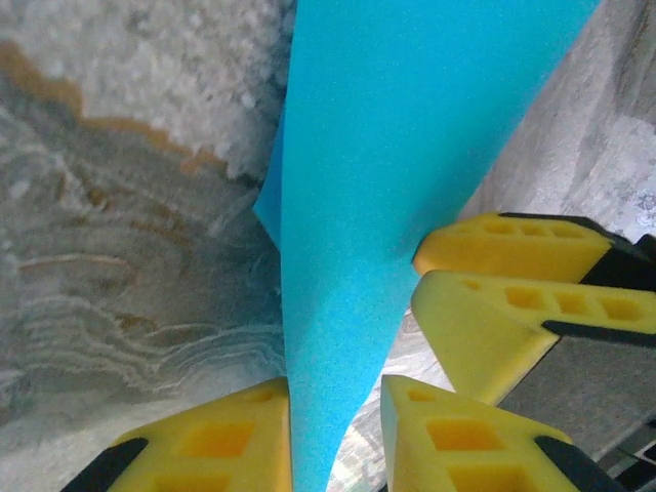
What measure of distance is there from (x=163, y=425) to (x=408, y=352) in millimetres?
160

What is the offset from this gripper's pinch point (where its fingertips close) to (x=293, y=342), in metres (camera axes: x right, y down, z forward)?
(-0.011, -0.011, 0.009)

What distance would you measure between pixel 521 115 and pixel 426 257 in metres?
0.06

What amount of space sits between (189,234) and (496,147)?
0.370 ft

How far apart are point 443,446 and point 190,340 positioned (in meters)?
0.06

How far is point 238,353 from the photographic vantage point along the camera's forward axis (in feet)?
0.33

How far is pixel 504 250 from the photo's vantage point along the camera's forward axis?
137 millimetres

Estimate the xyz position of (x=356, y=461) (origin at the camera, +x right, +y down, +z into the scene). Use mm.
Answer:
(16, 147, 273)

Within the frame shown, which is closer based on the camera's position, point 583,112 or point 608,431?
point 608,431

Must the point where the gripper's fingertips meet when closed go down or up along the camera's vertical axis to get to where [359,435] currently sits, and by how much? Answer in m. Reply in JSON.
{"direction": "down", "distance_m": 0.076}

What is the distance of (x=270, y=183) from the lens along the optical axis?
0.08 m

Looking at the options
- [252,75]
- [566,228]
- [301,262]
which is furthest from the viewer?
[566,228]

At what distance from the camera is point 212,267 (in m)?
0.08

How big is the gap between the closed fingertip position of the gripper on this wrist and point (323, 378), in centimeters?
3.4

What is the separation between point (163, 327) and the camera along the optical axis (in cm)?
7.9

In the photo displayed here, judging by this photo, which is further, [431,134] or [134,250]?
[431,134]

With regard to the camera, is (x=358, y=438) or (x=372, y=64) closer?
(x=372, y=64)

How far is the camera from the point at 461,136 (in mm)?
115

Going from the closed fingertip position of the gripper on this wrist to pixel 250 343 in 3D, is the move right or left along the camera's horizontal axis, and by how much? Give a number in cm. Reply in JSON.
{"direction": "left", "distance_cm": 2.2}

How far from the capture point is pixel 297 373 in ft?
0.36

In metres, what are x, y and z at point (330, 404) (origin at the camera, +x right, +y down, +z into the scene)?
(-0.001, 0.056, 0.142)

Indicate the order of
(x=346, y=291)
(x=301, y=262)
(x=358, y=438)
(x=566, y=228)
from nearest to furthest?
1. (x=301, y=262)
2. (x=346, y=291)
3. (x=566, y=228)
4. (x=358, y=438)

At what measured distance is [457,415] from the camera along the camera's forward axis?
0.228 feet

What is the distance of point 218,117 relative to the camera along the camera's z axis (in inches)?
2.45

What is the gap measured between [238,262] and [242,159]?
0.077 feet

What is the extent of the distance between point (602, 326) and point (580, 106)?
5.19 inches

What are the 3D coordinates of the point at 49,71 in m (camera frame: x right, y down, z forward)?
(-0.032, -0.020, 0.045)
